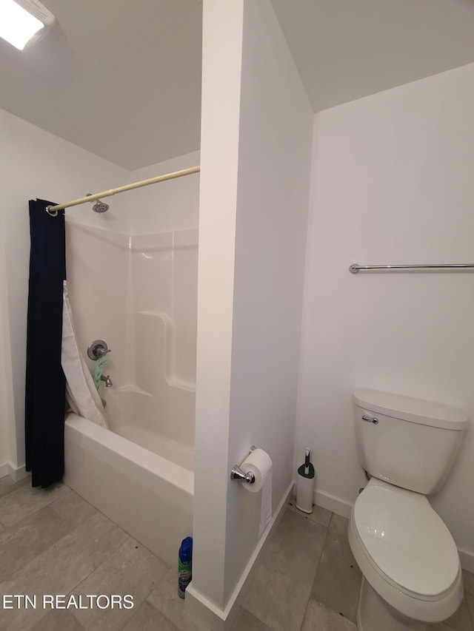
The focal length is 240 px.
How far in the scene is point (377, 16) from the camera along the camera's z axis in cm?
84

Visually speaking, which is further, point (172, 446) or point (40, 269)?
point (172, 446)

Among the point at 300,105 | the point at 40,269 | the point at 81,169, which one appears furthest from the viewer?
the point at 81,169

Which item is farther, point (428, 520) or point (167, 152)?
point (167, 152)

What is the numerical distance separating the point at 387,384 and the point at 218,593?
1127 mm

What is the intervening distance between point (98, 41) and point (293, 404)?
6.35 ft

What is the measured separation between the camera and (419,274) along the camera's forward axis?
1.15 meters

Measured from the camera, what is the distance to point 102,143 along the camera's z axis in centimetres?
165

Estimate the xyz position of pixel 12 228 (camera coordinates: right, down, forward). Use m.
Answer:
(-1.30, -0.51, 1.40)

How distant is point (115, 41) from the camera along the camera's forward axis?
0.97 meters

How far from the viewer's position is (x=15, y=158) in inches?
55.4

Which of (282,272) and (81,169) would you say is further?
(81,169)

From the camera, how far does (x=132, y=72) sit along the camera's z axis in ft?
3.65

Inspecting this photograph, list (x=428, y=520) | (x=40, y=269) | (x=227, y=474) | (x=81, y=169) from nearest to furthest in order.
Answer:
(x=227, y=474)
(x=428, y=520)
(x=40, y=269)
(x=81, y=169)

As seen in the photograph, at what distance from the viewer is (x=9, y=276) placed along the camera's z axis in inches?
55.7

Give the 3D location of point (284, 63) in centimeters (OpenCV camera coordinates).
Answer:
(18, -99, 95)

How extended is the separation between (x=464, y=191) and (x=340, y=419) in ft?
4.08

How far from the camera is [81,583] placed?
1048mm

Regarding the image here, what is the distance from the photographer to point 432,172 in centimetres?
110

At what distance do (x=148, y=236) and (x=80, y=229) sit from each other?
471mm

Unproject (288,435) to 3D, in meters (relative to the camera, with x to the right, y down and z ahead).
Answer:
(0.30, 0.69, 1.40)

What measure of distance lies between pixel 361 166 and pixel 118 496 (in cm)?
212

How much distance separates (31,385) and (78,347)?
0.36 metres
